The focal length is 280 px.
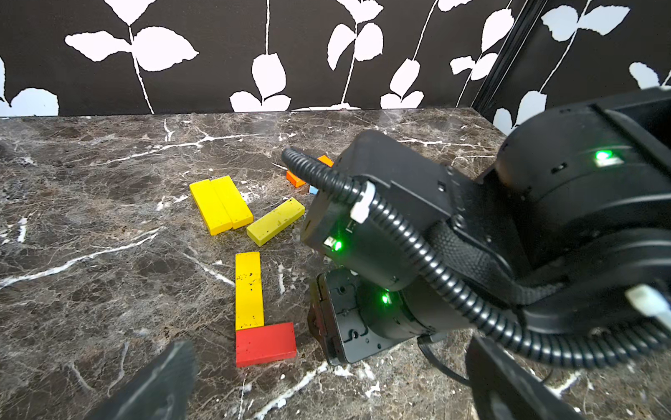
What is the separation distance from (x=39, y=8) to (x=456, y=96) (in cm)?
93.8

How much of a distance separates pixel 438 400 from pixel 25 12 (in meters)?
0.751

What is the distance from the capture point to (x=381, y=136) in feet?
0.458

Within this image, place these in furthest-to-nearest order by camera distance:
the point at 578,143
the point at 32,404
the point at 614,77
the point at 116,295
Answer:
the point at 614,77 > the point at 116,295 > the point at 32,404 > the point at 578,143

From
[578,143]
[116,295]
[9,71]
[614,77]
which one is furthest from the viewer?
[614,77]

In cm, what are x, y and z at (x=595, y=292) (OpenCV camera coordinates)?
(9.0, 2.6, 10.2)

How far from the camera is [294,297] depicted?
350 mm

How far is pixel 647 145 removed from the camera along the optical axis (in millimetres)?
106

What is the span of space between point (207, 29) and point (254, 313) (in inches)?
19.10

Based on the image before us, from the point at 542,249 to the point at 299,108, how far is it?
2.114 ft

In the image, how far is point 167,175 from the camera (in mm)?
434

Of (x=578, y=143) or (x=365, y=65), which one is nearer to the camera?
(x=578, y=143)

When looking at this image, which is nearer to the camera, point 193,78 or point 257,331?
point 257,331

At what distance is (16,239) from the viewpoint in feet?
1.052

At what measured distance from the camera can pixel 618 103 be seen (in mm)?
125

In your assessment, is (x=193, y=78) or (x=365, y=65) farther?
(x=365, y=65)

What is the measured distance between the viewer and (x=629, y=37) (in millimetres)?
579

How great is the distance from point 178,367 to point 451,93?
3.017 ft

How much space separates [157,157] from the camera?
45.4 centimetres

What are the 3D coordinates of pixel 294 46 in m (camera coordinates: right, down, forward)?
(-0.089, -0.329, 0.579)

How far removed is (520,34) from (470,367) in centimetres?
93.3

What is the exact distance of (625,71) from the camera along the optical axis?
1.943ft

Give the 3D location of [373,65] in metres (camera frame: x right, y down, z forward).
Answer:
(0.091, -0.336, 0.677)
